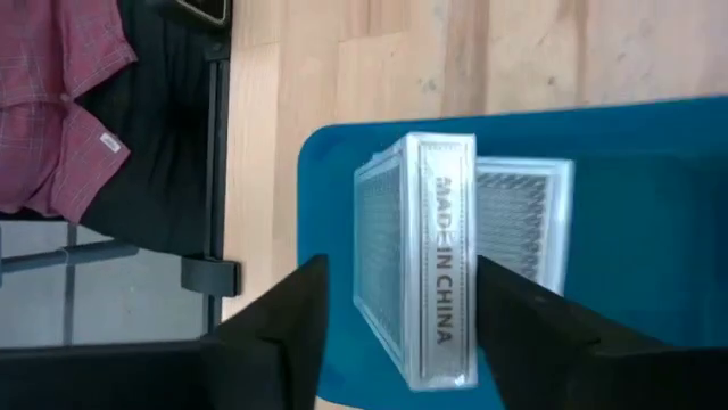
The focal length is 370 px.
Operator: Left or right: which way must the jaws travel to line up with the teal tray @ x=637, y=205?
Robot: right
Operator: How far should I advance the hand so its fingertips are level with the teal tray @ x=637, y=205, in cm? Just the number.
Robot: 6.7
